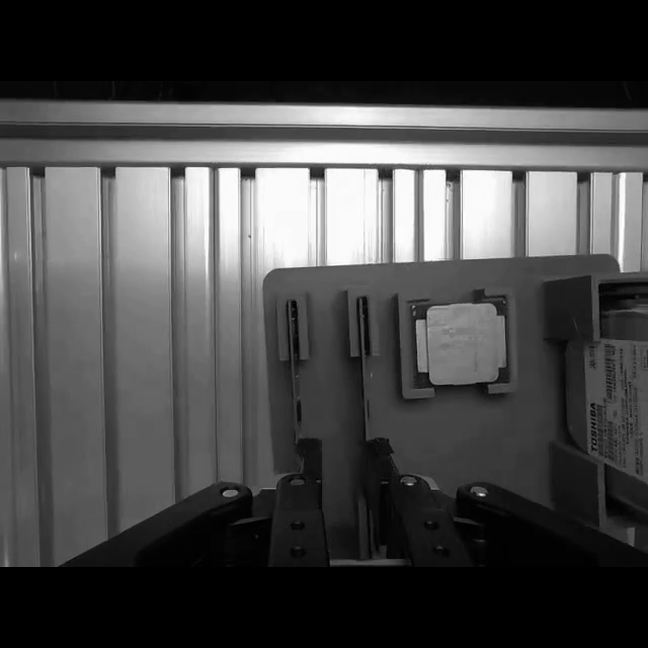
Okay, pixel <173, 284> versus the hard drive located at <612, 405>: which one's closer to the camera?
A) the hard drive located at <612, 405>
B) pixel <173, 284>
A
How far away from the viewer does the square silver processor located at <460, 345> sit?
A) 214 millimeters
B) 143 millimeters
A
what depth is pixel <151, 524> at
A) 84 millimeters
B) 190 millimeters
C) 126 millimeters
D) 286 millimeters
A
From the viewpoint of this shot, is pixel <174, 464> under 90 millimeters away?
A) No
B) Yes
A
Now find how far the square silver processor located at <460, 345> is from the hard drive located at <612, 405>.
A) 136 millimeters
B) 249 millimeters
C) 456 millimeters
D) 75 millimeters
D
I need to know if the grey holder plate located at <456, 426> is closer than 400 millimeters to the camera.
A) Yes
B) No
A
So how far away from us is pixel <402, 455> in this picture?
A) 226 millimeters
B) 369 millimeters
A
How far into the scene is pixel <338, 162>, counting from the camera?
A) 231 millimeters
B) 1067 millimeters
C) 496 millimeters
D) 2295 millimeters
A
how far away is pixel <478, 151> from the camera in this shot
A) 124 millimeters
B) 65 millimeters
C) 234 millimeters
C
